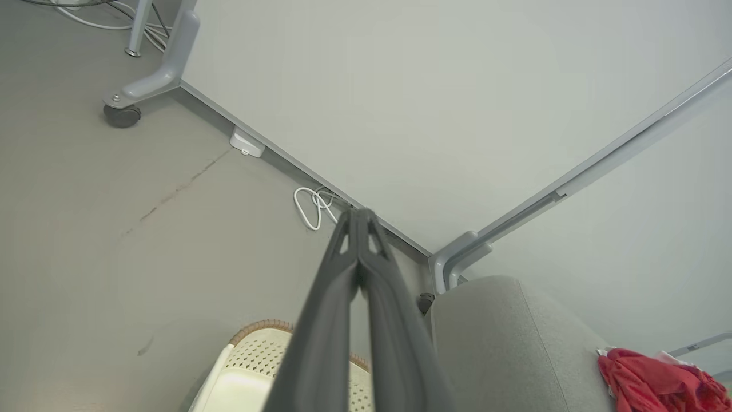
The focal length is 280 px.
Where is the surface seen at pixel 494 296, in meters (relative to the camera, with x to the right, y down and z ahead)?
(0.277, 0.214, 0.599)

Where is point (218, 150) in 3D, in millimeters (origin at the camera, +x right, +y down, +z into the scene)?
(-398, -126, 748)

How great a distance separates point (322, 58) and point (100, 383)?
0.70m

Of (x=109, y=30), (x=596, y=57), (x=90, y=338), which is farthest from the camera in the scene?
(x=109, y=30)

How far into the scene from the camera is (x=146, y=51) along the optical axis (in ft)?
2.67

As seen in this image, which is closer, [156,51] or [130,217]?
[130,217]

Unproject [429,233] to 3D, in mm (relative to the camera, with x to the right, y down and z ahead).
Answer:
(210, 119, 926)

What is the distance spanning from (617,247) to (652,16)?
663mm

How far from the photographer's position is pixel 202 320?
0.48 metres

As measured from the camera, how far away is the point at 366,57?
0.64 metres

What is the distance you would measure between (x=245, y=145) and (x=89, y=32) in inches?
20.00

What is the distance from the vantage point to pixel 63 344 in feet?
1.14

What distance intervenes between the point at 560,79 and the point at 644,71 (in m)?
0.18

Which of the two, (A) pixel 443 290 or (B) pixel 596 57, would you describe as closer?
(B) pixel 596 57

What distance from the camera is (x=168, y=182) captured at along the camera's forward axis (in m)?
0.60

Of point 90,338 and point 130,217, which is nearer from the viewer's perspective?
point 90,338

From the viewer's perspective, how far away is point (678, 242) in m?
0.82

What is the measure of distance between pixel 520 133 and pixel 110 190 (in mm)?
906

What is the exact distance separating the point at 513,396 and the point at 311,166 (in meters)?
0.69

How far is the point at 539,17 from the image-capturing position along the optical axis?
56.0 cm

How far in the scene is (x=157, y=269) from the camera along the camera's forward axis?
1.573 ft

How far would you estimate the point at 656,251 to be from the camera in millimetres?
855

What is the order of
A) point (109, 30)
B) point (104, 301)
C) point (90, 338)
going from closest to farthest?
1. point (90, 338)
2. point (104, 301)
3. point (109, 30)
